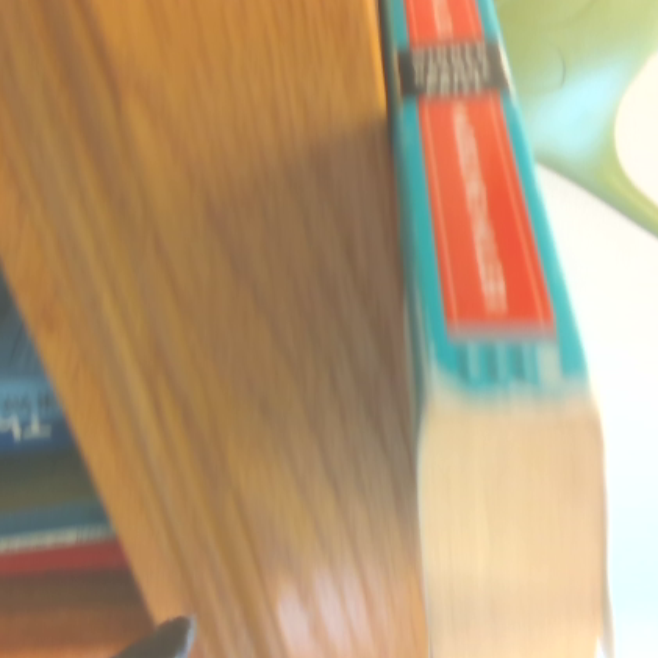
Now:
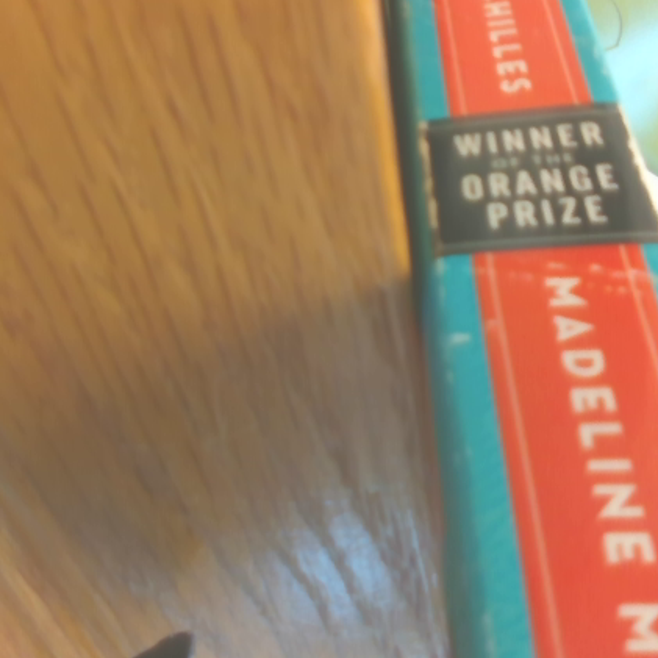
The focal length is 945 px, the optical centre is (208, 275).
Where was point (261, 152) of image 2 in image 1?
[315, 42]
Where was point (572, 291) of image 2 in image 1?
[465, 115]
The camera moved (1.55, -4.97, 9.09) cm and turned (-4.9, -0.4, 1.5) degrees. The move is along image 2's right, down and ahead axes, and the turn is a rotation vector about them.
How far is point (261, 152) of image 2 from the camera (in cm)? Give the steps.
Match in image 1: (315, 42)
Lens distortion: small
With the camera's turn undone = (315, 42) rotated by (4.9, 0.4, -1.5) degrees = (317, -49)
Disparity in y = -49 - 152 = -201 px
Pixels from centre = -49 - 275 = -324 px
Depth = (focal length · move down - pixels from centre · move ahead) / disparity = (945 · (-4.97) - (-324) · 9.09) / (-201) = (-4696.65 - (-2945.16)) / (-201) = -1751.49 / (-201) = 8.7 cm
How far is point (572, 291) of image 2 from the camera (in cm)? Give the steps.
Match in image 1: (465, 115)
Lens distortion: small
With the camera's turn undone = (465, 115) rotated by (4.9, 0.4, -1.5) degrees = (472, 23)
Disparity in y = 23 - 291 = -268 px
Pixels from centre = 23 - 275 = -252 px
Depth = (focal length · move down - pixels from centre · move ahead) / disparity = (945 · (-4.97) - (-252) · 9.09) / (-268) = (-4696.65 - (-2290.68)) / (-268) = -2405.97 / (-268) = 9.0 cm
